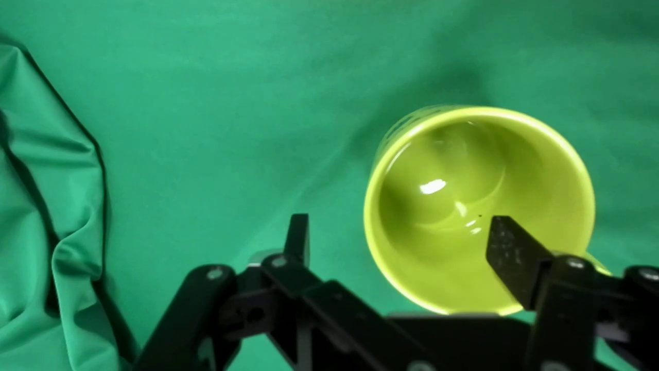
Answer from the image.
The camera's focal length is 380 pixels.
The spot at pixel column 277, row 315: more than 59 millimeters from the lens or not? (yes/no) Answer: Yes.
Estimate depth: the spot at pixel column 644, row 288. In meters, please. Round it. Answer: The spot at pixel column 644, row 288 lies at roughly 0.11 meters from the camera.
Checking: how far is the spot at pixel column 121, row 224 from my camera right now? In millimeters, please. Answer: The camera sees the spot at pixel column 121, row 224 at a depth of 276 millimeters.
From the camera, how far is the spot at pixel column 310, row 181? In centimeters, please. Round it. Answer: The depth of the spot at pixel column 310, row 181 is 25 centimeters.
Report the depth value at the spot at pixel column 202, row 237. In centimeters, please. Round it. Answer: The spot at pixel column 202, row 237 sits 27 centimeters from the camera.
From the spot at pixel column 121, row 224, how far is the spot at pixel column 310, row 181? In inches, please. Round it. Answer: In the real scene, the spot at pixel column 121, row 224 and the spot at pixel column 310, row 181 are separated by 6 inches, point to point.
